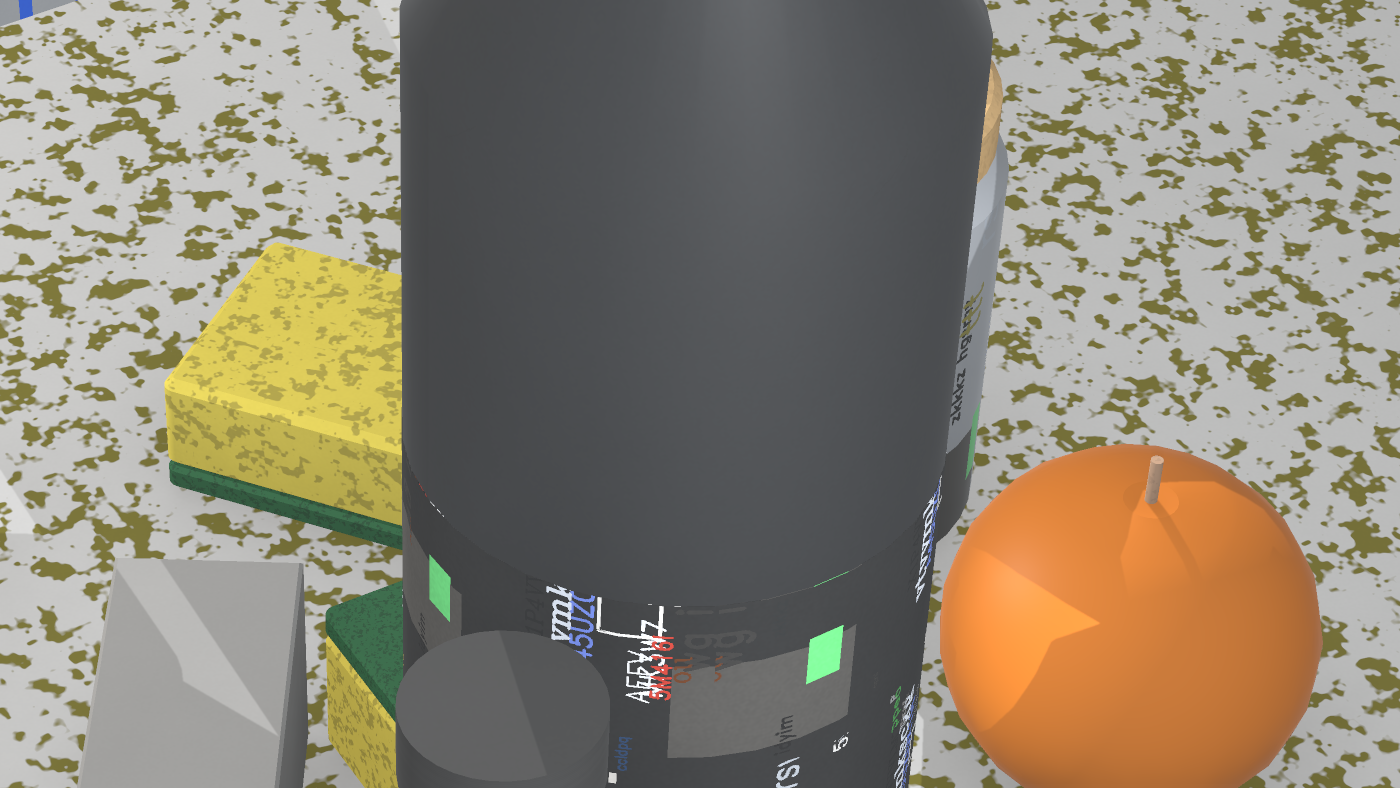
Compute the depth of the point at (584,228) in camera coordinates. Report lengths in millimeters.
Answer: 533
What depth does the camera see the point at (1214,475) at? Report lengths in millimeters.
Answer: 743
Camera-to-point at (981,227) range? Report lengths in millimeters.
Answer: 762
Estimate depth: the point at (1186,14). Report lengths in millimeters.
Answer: 986
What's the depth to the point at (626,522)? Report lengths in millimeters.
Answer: 566
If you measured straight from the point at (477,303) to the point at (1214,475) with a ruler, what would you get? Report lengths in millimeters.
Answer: 232
